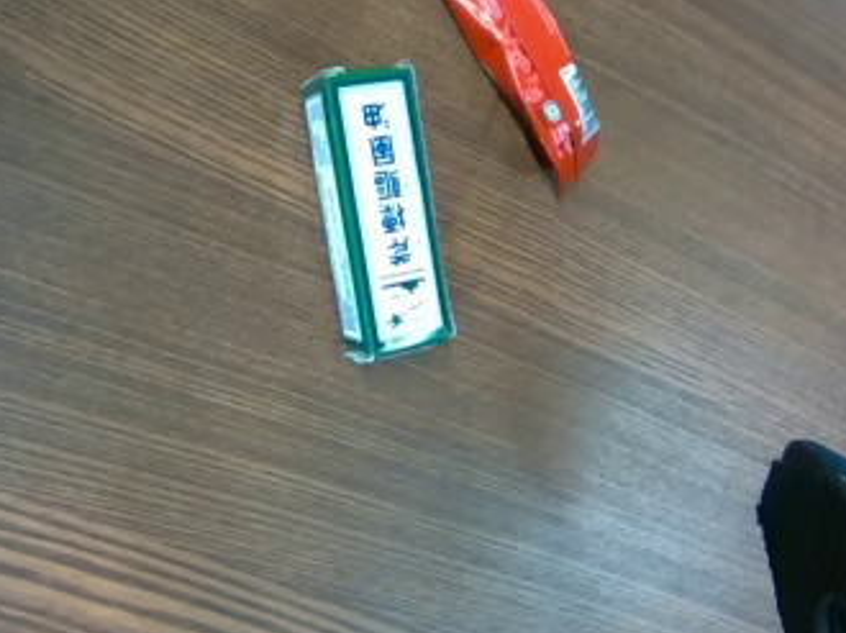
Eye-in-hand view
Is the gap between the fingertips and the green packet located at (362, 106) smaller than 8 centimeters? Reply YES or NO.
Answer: NO
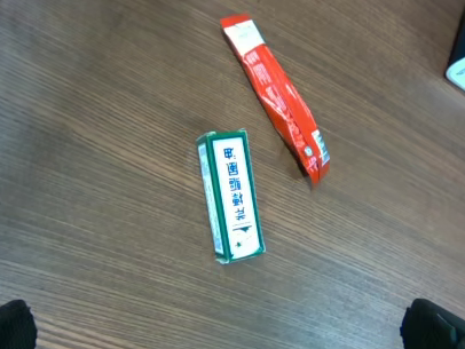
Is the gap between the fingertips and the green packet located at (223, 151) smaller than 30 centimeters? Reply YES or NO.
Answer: YES
